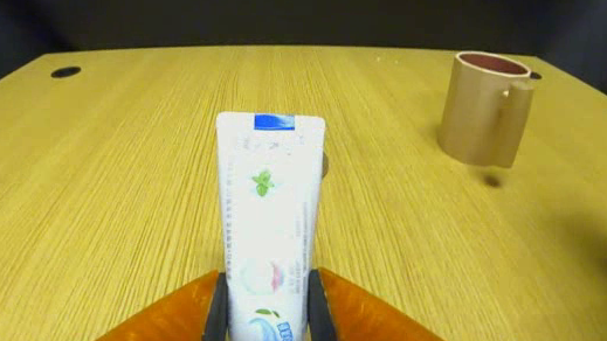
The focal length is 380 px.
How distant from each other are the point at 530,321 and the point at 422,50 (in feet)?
2.024

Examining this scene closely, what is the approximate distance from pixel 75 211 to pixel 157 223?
7.2cm

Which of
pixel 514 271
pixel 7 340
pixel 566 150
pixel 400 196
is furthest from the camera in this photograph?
pixel 566 150

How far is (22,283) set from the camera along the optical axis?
18.7 cm

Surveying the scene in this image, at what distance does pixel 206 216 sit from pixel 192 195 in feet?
0.098

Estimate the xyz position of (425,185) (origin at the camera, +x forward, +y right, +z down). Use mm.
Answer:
(314, 106, 16)

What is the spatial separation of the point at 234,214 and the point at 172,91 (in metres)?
0.381

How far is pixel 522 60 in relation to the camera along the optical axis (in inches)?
26.14

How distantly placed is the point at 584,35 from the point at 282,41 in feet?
2.371

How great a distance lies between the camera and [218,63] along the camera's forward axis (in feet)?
1.802

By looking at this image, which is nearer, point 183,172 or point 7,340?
point 7,340

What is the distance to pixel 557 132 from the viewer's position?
0.410 meters

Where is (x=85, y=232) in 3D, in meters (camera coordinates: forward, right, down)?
(0.238, -0.157, 0.057)

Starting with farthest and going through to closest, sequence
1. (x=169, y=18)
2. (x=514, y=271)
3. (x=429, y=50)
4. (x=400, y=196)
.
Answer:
(x=429, y=50) > (x=169, y=18) > (x=400, y=196) > (x=514, y=271)

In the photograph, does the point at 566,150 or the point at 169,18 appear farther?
the point at 169,18

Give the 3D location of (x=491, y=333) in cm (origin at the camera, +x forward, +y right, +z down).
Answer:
(18.8, 11.6, 11.6)

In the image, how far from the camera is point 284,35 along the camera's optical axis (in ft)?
2.055

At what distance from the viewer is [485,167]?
1.116 feet

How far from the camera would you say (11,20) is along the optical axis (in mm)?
512

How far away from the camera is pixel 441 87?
512mm

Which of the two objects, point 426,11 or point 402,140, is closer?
point 402,140

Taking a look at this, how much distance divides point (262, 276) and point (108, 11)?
64.7 centimetres

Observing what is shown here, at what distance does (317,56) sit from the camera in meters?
0.595
